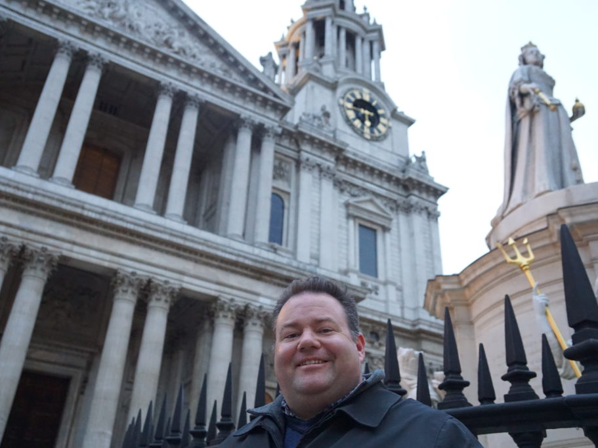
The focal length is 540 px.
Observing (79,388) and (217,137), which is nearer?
(79,388)

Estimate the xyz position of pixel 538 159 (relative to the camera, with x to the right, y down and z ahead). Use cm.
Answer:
(372, -101, 834)

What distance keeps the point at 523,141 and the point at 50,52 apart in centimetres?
2087

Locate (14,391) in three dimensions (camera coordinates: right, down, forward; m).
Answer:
(-7.70, 4.54, 14.79)

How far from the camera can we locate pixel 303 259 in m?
25.8

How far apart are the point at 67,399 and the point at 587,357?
21.4m

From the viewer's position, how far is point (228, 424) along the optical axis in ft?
14.9

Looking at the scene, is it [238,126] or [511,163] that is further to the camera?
[238,126]

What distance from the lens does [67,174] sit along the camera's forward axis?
63.6 feet

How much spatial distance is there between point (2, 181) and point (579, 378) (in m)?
17.7

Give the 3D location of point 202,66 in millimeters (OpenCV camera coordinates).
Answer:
(-4344, -7099, 24477)

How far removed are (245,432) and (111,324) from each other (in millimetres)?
15644

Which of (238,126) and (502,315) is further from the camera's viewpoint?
(238,126)

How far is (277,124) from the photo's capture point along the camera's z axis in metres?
26.4

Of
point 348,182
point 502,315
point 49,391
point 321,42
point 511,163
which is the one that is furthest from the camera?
point 321,42

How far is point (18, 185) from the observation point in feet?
55.3

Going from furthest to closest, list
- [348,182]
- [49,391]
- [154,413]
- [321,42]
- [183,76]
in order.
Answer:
[321,42] > [348,182] > [183,76] > [49,391] > [154,413]

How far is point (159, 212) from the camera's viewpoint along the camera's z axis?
25582mm

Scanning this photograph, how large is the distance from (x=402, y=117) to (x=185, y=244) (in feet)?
75.1

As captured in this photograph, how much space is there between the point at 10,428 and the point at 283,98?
17.8 m

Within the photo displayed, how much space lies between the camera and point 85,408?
2015 centimetres

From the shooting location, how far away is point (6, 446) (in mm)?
18360

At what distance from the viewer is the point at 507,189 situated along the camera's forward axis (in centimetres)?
900
